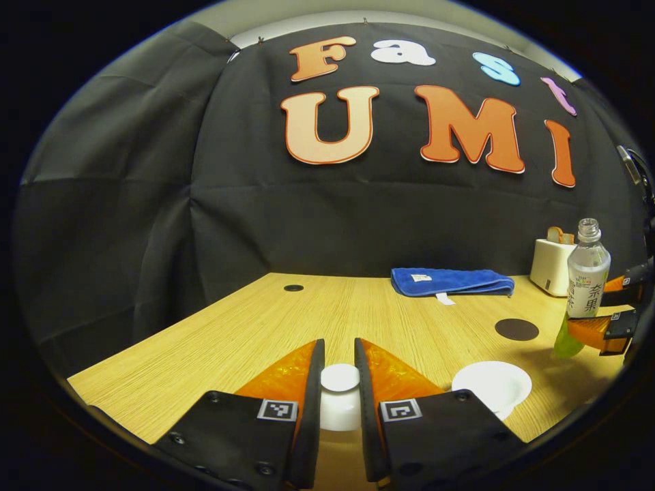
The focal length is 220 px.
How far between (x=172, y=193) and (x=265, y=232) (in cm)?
35.0

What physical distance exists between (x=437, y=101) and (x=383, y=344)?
0.74 meters

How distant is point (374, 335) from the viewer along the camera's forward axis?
1.155 ft

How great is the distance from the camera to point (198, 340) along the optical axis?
0.935ft

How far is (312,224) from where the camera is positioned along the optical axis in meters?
0.65

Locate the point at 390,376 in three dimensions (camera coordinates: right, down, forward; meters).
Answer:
(0.032, 0.077, 0.091)

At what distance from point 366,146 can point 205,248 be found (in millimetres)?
644

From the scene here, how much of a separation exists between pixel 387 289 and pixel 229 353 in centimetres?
45.5

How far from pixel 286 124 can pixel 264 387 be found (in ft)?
2.39

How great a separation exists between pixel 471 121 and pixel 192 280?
42.40 inches

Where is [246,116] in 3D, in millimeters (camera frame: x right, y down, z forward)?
(-284, -505, 595)

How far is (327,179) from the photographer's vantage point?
1.991ft

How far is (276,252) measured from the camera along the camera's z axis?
69.5cm

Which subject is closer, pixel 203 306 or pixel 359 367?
pixel 359 367

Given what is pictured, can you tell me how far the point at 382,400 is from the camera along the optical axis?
0.232 feet

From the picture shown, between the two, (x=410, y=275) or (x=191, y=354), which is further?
(x=410, y=275)

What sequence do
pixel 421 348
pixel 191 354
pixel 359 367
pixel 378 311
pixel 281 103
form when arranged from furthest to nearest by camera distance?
pixel 281 103 > pixel 378 311 > pixel 421 348 > pixel 191 354 > pixel 359 367

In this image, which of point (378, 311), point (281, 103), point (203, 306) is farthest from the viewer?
point (203, 306)

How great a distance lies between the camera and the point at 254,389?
79 millimetres

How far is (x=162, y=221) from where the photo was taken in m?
0.52

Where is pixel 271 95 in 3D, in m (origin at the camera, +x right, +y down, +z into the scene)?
(-0.201, -0.598, 0.574)

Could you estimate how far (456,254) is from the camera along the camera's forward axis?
0.59 m
